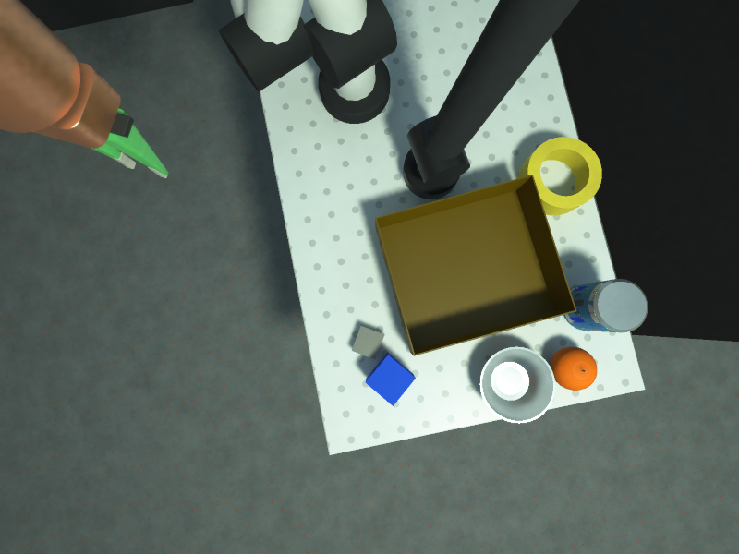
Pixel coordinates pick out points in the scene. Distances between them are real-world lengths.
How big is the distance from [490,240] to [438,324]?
16.2cm

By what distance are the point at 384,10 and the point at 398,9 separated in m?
0.229

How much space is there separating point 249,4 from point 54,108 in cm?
38.5

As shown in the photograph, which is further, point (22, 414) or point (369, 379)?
point (22, 414)

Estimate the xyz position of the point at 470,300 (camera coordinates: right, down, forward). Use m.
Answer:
(0.164, 0.038, 0.697)

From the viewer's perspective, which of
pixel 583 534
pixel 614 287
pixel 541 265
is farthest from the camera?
pixel 583 534

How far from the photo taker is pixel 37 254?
1.375 meters

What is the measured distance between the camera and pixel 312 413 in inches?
51.54

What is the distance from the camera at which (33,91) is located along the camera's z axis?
0.225m

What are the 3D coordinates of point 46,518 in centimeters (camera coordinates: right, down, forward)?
(-97.4, 72.8, 129.5)

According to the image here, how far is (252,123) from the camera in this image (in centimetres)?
140.2

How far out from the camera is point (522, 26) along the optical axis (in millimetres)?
346

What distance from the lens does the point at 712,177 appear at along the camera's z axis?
90.2cm

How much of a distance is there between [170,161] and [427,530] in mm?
1397

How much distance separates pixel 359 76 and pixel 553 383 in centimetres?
54.1

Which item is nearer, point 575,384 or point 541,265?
point 575,384

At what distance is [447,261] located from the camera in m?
0.704

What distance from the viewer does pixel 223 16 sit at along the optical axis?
144.1 cm

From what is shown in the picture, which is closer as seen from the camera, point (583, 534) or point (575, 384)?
point (575, 384)

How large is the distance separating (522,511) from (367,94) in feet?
4.033

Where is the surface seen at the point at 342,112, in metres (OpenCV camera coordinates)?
(-0.044, -0.269, 0.700)

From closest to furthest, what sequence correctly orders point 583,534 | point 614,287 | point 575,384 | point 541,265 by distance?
1. point 614,287
2. point 575,384
3. point 541,265
4. point 583,534

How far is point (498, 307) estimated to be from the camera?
695mm
